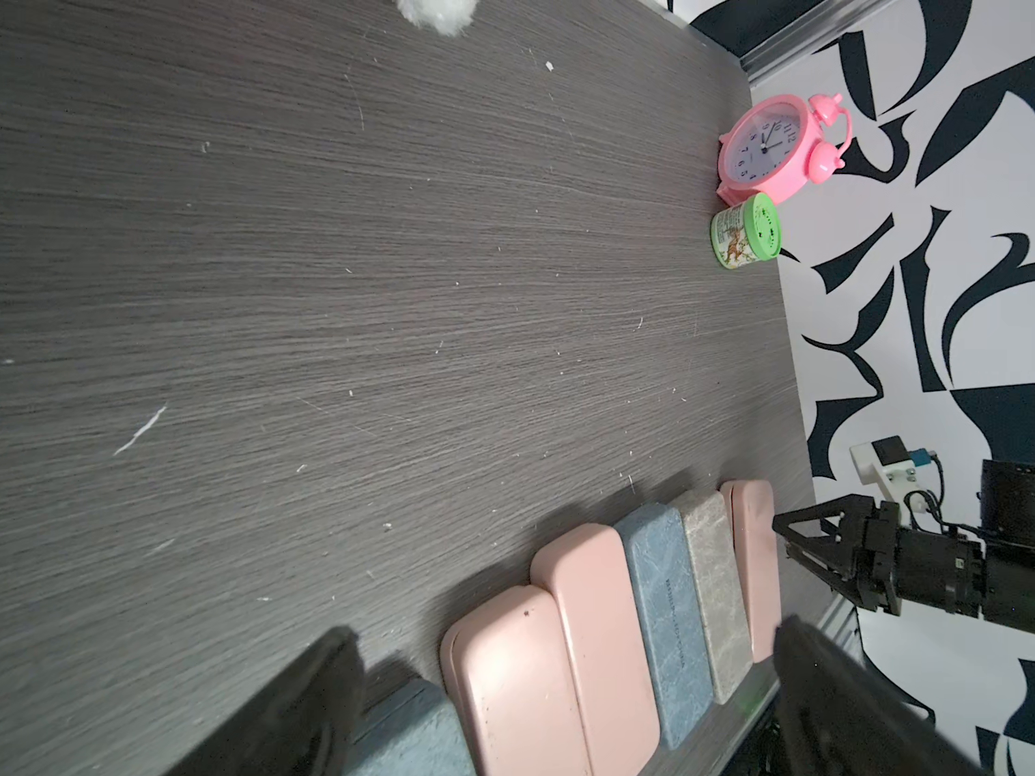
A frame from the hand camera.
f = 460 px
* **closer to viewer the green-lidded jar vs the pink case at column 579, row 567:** pink case
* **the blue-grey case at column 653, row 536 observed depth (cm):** 35.3
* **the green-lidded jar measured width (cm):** 7.7
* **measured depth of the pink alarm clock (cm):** 50.2
